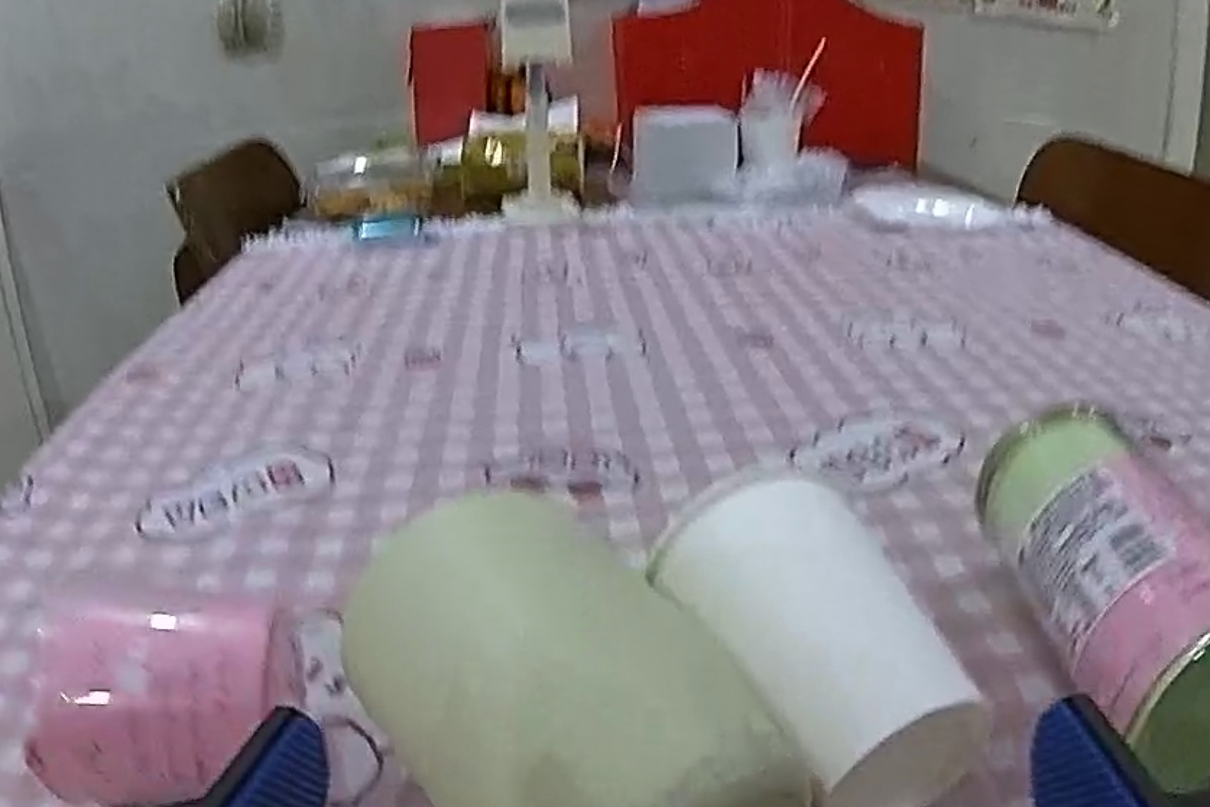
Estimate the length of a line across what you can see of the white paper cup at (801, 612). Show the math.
True size ≈ 10.6 cm
Edge pixels: (717, 485), (927, 804)
Apparent size = √((927 − 717)² + (804 − 485)²) = 382 px
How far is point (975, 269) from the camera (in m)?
0.694
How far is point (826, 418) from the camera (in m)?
0.443
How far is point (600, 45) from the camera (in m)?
1.205
